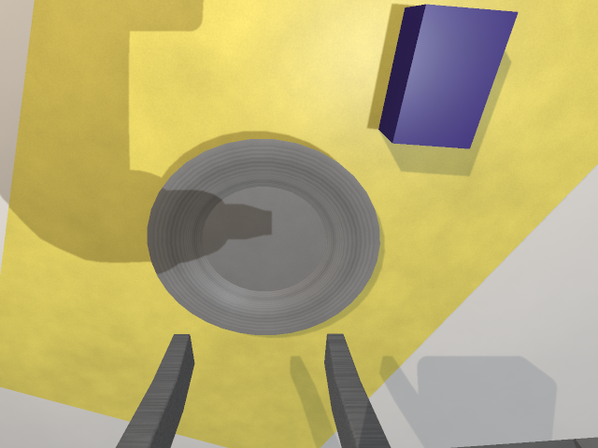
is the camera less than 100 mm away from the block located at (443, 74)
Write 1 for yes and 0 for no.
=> 0
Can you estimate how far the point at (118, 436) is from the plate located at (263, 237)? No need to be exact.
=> 276 mm
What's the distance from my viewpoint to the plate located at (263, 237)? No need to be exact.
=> 225 mm
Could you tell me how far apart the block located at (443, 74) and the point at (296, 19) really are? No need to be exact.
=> 74 mm
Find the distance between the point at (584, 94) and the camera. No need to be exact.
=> 198 mm
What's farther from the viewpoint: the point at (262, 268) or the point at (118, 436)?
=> the point at (118, 436)
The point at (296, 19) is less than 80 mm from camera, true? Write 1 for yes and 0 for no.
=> 0
